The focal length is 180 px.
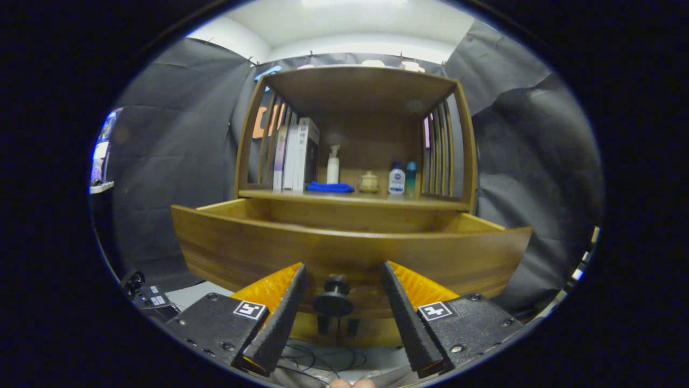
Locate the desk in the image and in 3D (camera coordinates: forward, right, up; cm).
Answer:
(430, 203), at (34.6, 17.4, -0.5)

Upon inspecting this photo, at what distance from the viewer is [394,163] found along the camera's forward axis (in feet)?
2.141

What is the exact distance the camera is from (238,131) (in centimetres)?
98.2

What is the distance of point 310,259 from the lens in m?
0.158

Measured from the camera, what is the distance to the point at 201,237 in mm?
166

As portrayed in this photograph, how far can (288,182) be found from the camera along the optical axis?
1.760ft

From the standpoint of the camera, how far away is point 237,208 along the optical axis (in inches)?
13.04

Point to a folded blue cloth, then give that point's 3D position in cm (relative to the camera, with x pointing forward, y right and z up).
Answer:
(330, 187), at (54.7, -5.7, 4.8)

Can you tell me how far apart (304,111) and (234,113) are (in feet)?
2.730

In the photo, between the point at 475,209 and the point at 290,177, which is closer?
the point at 290,177

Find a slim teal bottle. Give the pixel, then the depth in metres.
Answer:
(410, 177), 0.639 metres

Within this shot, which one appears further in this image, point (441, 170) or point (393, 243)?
point (441, 170)

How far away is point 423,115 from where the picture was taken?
0.563 m

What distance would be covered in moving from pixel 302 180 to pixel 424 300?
19.95 inches

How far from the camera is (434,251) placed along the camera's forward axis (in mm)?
152

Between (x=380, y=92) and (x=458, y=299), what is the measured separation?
23.19 inches

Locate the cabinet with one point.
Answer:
(463,156)

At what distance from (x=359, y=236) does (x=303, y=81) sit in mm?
511

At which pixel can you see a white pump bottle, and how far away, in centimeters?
(334, 165), 64.2 centimeters

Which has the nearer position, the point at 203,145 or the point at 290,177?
the point at 290,177

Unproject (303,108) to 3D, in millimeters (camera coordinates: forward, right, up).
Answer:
(591, -179, 419)

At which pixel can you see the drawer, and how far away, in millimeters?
[258, 247], 160 millimeters

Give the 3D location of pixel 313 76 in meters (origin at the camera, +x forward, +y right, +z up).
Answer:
(0.363, -0.097, 0.394)
